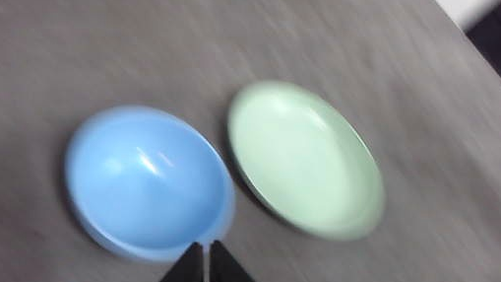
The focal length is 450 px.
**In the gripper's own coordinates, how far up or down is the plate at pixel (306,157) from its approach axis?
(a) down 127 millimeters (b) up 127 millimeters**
(a) down 127 millimeters

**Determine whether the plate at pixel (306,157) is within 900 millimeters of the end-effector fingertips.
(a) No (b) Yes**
(b) Yes

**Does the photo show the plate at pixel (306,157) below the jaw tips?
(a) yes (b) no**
(b) no

